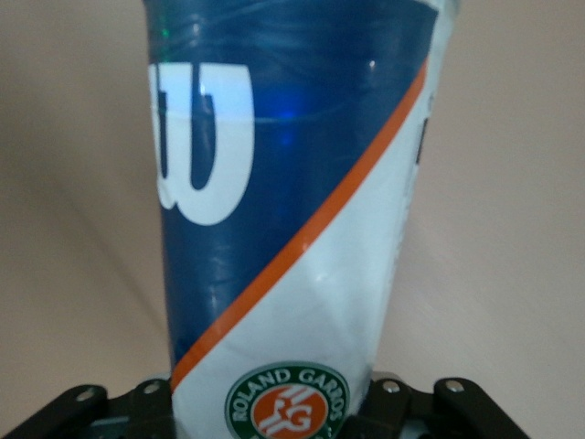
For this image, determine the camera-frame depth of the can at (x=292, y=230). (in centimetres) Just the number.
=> 7.3
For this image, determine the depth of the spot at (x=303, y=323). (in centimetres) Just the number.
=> 7.9
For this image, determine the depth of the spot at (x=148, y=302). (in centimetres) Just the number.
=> 26.4
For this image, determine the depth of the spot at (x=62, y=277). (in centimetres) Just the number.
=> 27.1
